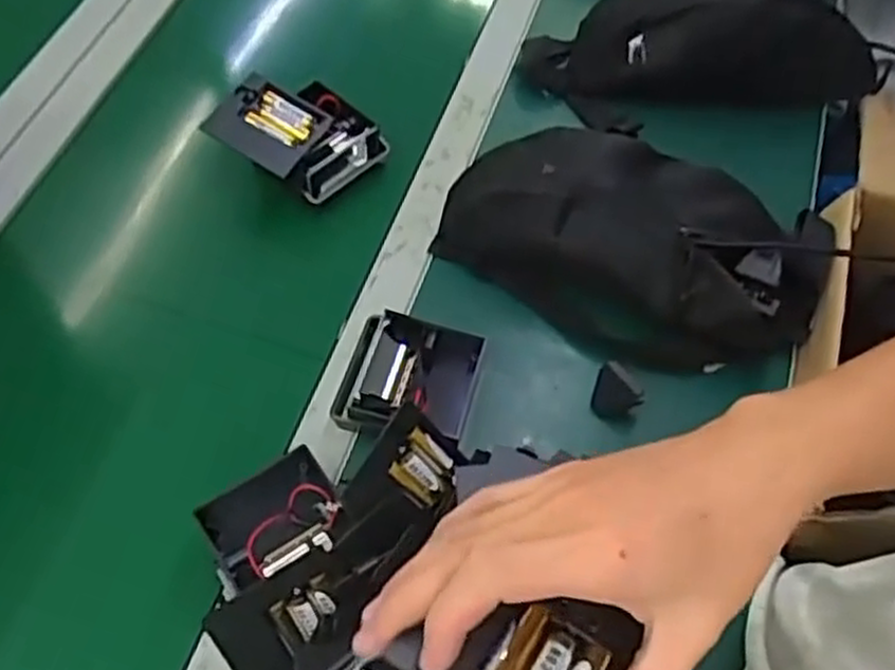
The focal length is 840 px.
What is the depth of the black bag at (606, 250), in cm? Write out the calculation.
Endpoints: (453, 184), (813, 316)
Real span ≈ 30.4 cm
Span in the image = sqrt((813 - 453)^2 + (316 - 184)^2) = 383 px
Distance from the camera = focal length * real span / span in the image = 840 * 30.4 / 383 = 66.7 cm
